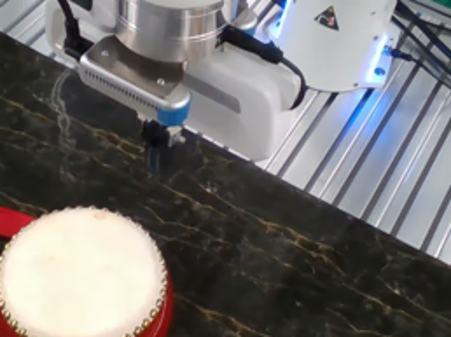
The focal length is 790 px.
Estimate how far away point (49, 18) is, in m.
0.587
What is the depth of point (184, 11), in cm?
49.1
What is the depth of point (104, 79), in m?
0.611
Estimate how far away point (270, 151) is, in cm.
57.1
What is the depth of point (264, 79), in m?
0.537
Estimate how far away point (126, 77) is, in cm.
59.5
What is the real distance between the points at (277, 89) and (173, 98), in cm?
8.4
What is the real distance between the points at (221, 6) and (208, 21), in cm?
1.3
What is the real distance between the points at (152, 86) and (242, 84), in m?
0.082
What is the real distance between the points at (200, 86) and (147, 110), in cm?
8.9
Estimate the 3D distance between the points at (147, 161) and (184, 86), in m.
0.120
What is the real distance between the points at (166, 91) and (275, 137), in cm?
8.7
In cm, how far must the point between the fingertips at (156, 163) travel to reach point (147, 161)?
1.4
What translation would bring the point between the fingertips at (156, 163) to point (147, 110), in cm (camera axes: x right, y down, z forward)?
-0.4, -4.1, -4.8
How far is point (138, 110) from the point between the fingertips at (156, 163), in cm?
7.0
